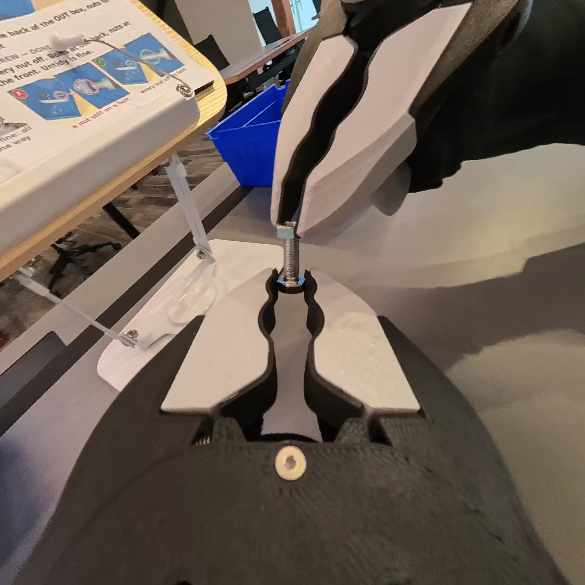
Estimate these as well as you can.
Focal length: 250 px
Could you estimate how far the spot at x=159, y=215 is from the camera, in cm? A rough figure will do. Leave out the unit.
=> 258
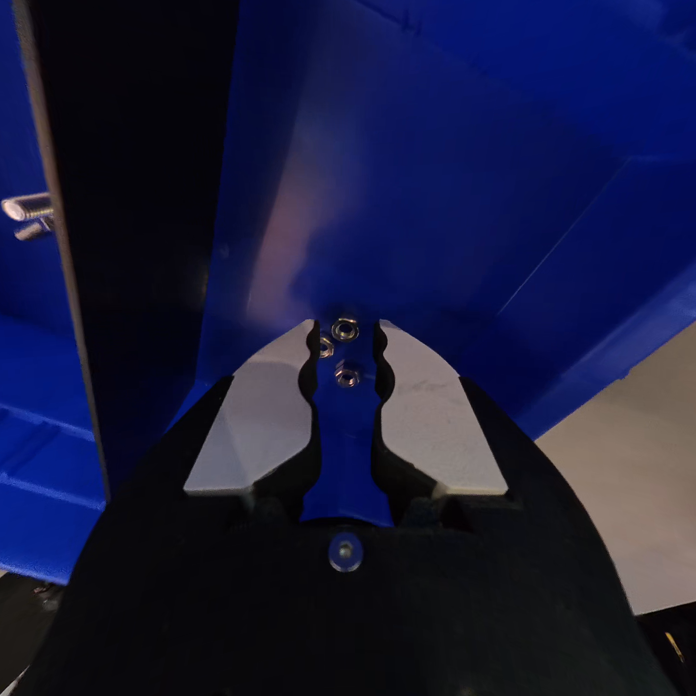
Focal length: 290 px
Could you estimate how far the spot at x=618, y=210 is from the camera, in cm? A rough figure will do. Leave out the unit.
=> 9
